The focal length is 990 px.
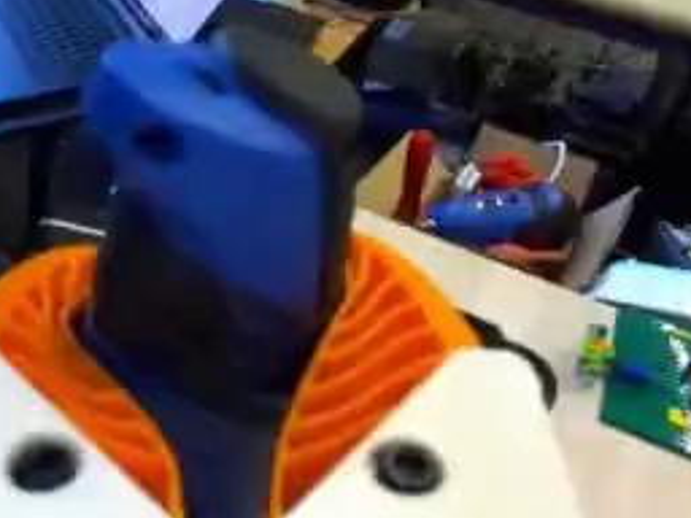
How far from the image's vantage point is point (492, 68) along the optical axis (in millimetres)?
3032

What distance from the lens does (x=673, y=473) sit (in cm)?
74.1

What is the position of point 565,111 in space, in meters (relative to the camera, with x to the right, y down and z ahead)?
(0.622, -0.428, 2.943)

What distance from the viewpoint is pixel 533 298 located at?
2.892ft

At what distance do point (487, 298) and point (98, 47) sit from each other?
0.52m

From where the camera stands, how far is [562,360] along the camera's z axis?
2.691 feet

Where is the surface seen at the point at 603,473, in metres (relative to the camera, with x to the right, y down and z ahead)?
(0.173, 0.146, 0.724)

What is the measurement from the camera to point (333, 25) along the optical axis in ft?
5.18

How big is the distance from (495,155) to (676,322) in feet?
1.30

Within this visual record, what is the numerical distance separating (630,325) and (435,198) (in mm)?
316

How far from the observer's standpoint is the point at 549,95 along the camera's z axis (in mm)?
3024

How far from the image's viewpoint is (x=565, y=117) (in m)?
2.93

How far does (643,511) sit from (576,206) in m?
0.52

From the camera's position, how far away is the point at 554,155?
125.2 cm

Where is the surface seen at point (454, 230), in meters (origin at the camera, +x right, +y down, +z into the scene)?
(0.113, -0.031, 1.077)

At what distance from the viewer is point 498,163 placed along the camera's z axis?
1209mm
